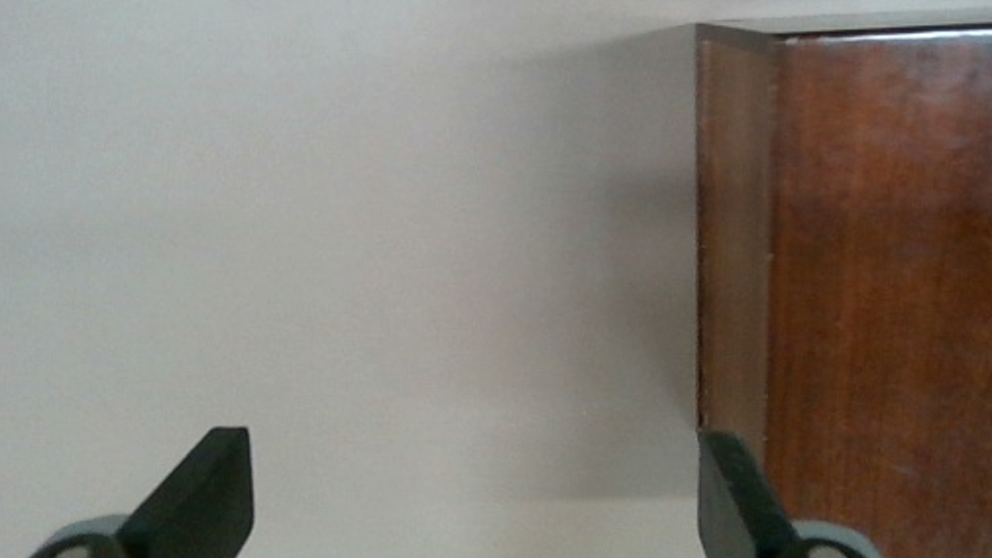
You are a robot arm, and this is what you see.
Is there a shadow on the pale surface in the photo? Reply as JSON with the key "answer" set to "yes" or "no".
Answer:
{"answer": "yes"}
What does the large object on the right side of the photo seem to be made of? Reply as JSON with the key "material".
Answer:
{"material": "wood"}
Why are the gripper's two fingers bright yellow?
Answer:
They're black, not bright yellow.
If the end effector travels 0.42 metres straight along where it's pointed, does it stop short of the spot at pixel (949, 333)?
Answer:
nope
